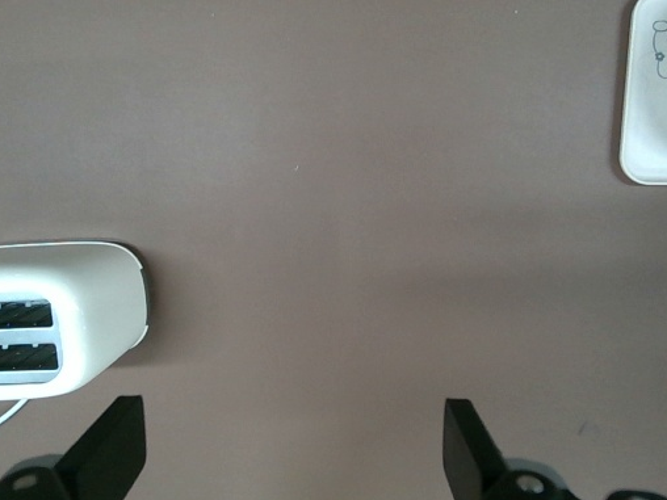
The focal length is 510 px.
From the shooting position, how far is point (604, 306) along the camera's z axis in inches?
24.31

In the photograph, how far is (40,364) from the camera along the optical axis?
1.534 ft

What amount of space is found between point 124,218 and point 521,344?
0.503m

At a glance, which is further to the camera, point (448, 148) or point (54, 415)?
point (54, 415)

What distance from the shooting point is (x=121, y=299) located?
0.533m

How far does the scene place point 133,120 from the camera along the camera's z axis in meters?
0.583

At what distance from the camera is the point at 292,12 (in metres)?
0.564

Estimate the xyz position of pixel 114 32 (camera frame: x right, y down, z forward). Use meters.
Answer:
(-0.250, -0.249, 0.567)

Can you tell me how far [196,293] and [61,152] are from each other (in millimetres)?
229

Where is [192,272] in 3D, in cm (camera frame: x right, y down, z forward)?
(-17.0, 2.7, 61.1)

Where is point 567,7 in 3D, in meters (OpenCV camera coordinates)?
(0.263, -0.273, 0.564)

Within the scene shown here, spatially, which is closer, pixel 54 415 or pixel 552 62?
pixel 552 62

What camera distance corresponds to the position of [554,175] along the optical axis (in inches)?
23.36

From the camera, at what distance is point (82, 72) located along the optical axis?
57.4cm

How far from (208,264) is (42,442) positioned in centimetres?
32.1

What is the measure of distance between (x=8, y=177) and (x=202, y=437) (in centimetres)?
39.5

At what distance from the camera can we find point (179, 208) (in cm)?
59.9

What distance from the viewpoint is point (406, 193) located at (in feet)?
1.957

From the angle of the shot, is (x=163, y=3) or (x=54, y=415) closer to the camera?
(x=163, y=3)

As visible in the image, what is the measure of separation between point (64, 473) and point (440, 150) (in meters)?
0.535

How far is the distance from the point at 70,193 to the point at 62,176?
0.022 metres
